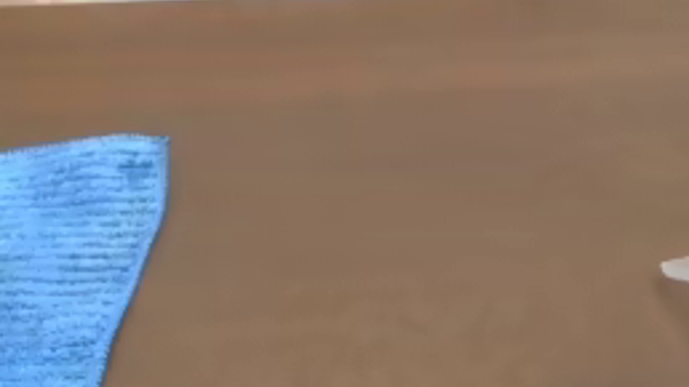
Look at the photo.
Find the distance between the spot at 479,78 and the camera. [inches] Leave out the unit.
19.9
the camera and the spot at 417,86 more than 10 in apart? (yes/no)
Yes.
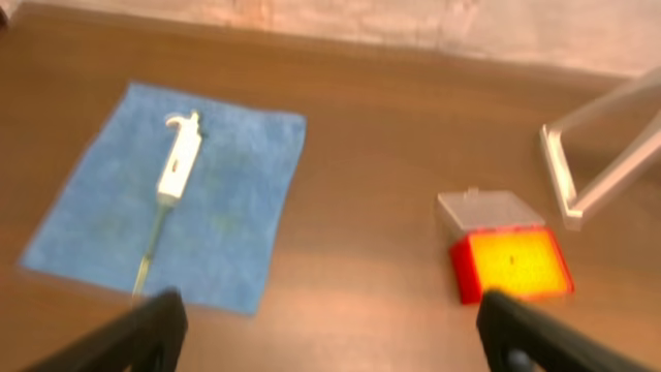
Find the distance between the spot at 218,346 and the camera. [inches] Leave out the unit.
15.6
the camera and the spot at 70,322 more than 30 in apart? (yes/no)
No.
